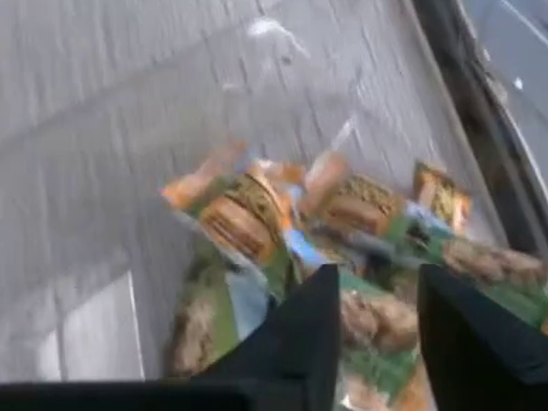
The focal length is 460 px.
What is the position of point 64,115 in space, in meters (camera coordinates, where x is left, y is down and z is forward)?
(0.099, -0.043, 0.232)

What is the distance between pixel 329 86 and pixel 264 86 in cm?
3.9

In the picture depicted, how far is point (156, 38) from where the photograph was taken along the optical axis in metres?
0.260

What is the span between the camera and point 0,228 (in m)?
0.207

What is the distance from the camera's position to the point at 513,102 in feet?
0.936

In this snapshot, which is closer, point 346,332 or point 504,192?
point 346,332

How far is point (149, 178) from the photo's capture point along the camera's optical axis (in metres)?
0.228

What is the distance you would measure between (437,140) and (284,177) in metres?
0.109

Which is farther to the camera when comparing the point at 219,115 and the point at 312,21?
the point at 312,21

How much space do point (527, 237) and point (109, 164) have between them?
0.227 metres

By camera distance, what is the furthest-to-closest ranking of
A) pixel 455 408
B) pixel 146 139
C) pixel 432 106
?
pixel 432 106 > pixel 146 139 > pixel 455 408

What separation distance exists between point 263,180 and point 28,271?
10.5 centimetres

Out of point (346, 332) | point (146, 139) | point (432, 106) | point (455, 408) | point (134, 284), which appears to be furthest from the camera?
point (432, 106)

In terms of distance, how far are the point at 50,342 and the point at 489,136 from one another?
10.19 inches

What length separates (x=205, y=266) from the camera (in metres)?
0.196

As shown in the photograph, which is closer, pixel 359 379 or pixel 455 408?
pixel 455 408

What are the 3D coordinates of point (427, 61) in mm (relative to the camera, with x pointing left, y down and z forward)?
(-103, -97, 295)

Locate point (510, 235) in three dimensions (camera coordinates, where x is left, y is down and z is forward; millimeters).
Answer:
(-137, 17, 249)

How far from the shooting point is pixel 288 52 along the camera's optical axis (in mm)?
274

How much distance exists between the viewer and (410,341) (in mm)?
179

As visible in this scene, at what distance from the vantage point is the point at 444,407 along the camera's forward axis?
8.1cm

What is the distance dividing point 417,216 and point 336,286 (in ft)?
0.433

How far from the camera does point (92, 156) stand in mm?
227
